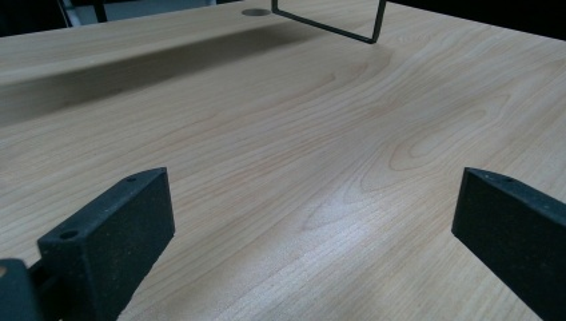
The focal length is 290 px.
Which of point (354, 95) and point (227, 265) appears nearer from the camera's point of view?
point (227, 265)

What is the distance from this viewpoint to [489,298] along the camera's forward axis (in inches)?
4.33

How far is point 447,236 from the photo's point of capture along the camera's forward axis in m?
0.132

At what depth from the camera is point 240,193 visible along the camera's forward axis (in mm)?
149

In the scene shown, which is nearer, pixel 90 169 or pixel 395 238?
pixel 395 238

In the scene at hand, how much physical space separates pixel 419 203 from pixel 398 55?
8.35 inches

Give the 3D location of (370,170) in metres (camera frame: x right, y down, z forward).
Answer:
(0.050, 0.005, 0.165)

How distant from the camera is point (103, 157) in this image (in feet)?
0.550

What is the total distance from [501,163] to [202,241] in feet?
0.578

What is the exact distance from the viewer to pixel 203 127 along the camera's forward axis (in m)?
0.193

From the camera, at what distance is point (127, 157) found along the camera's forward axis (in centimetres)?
16.8

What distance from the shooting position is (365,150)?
179mm

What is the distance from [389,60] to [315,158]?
177mm

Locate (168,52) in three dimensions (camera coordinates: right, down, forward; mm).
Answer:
(-116, -110, 293)

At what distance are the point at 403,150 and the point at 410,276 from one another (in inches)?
3.39

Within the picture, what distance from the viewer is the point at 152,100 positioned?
21.9 centimetres

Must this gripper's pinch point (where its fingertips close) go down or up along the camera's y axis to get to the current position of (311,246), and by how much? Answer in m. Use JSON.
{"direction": "down", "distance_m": 0.030}

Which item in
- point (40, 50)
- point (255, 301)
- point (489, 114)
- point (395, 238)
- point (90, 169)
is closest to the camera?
point (255, 301)

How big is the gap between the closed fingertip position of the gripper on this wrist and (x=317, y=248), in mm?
33

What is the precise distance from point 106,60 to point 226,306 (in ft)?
0.888

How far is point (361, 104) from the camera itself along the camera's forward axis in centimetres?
22.2

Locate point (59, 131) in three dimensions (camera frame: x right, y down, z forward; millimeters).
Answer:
(-145, -19, 186)

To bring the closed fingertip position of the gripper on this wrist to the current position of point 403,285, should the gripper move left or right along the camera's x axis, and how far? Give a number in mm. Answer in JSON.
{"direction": "right", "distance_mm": 38}

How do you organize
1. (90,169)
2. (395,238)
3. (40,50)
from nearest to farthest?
(395,238), (90,169), (40,50)

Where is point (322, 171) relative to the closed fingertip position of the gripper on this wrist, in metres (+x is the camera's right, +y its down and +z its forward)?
(0.012, -0.001, 0.050)

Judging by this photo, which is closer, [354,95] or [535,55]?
[354,95]

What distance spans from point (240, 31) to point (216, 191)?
266 mm
